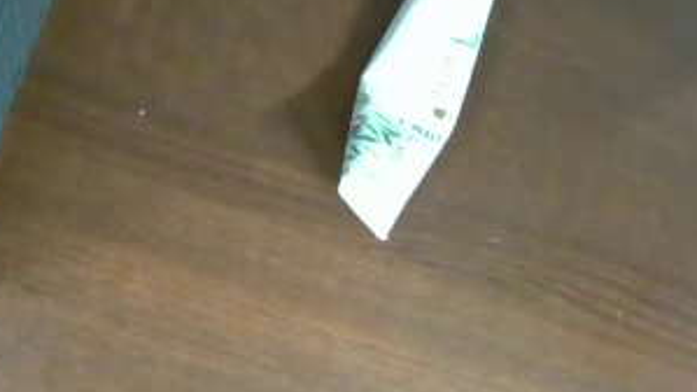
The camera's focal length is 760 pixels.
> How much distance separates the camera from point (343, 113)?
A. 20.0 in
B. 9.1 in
A
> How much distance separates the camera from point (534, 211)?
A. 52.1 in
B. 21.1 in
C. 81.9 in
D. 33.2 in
B
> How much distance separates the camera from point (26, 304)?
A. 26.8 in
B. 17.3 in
B
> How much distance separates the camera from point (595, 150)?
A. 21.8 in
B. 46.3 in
A
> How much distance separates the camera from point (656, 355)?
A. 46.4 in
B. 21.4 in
B
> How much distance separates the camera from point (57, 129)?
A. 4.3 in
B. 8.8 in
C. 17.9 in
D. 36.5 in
C
